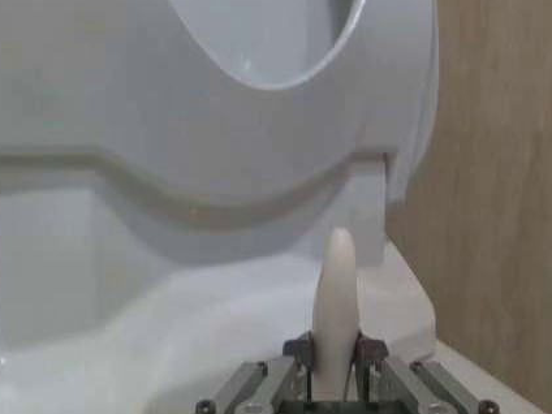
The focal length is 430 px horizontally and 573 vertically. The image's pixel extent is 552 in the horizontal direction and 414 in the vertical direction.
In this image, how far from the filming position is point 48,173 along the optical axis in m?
0.262

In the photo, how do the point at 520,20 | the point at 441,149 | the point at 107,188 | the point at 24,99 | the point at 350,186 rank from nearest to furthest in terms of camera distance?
the point at 24,99
the point at 107,188
the point at 350,186
the point at 520,20
the point at 441,149

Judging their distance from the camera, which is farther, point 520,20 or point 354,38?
point 520,20

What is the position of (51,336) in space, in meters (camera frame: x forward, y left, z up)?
(0.272, 0.137, -0.060)

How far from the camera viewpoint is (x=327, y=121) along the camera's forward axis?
0.349 m

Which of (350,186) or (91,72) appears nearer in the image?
(91,72)

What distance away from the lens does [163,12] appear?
0.855 ft

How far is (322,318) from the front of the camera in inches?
7.87

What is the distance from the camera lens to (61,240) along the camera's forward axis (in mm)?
270

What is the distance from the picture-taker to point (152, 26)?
260 mm

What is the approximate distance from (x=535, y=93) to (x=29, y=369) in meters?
0.669

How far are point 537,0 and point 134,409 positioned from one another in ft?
2.201

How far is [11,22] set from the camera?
0.229 m

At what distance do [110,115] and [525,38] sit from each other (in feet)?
2.028

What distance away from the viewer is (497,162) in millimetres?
659

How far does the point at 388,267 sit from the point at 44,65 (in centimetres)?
33.2

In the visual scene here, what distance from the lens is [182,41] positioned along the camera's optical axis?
0.270 meters

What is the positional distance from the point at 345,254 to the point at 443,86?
627 millimetres

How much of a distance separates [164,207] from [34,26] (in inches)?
4.49

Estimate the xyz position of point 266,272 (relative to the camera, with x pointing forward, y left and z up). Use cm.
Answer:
(36.3, 0.9, -4.2)

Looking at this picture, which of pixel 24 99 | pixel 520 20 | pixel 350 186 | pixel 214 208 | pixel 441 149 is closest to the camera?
pixel 24 99

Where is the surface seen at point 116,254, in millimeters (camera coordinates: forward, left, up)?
(290, 105, -24)

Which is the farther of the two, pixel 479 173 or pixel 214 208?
pixel 479 173
